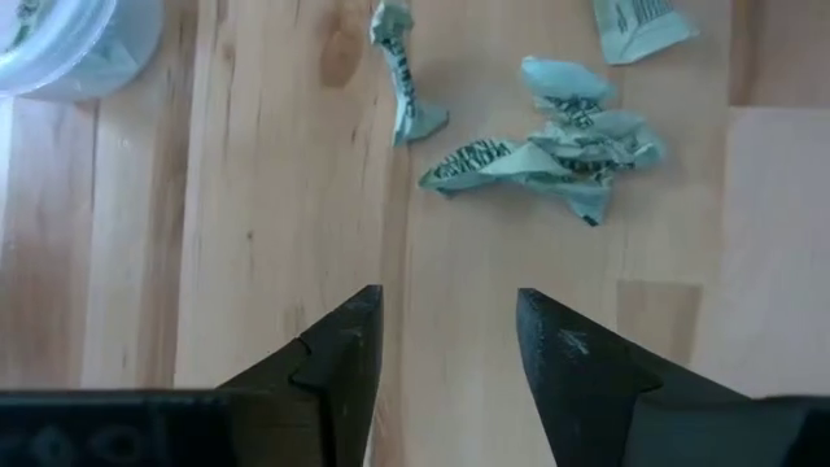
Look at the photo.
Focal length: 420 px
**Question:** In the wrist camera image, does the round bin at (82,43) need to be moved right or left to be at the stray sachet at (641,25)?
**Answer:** right

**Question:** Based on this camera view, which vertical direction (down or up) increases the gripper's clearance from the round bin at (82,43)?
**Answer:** down

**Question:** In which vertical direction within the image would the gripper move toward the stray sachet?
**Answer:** up

